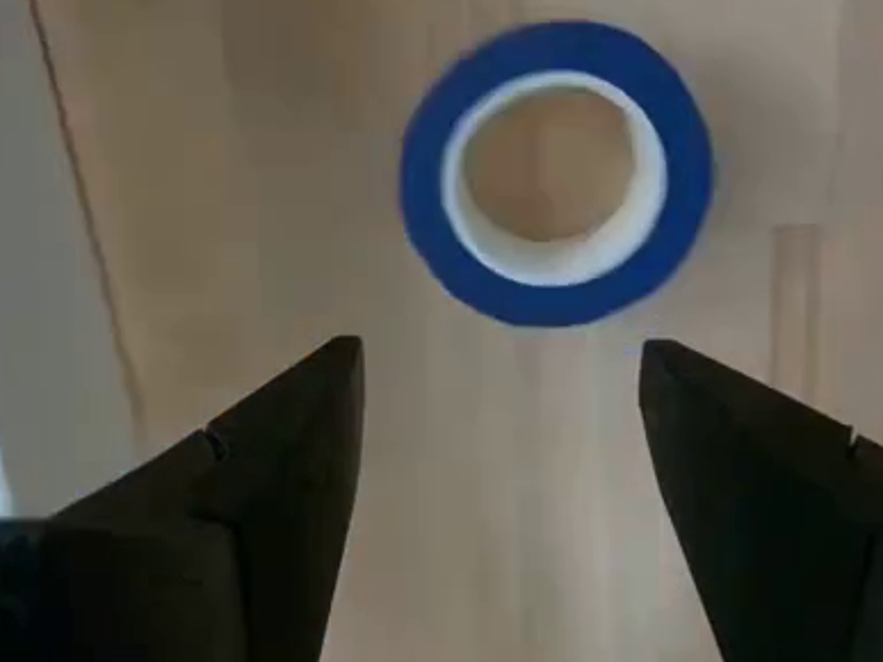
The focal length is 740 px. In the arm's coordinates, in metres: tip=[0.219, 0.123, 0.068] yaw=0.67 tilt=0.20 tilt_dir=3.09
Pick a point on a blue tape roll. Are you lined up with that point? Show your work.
Blue tape roll: at (569, 288)
Spot straight below the gripper: (528, 306)
Error right in the picture ≈ 0.008 m
Error up in the picture ≈ 0.004 m
Picture right, in the arm's axes = (cos(yaw), sin(yaw)) = (cos(0.67), sin(0.67)) = (0.784, 0.621)
Picture up, in the arm's axes = (-sin(yaw), cos(yaw)) = (-0.621, 0.784)
Move = error right × picture right + error up × picture up = 0.008 × (0.784, 0.621) + 0.004 × (-0.621, 0.784) = (0.004, 0.008) m
Goal = tip + move = (0.219, 0.123) + (0.004, 0.008) = (0.223, 0.131) m
Distance to move = √(0.004² + 0.008²) = 0.009 m
Lined up (within 0.02 m)? 0.009 < 0.02, so yes
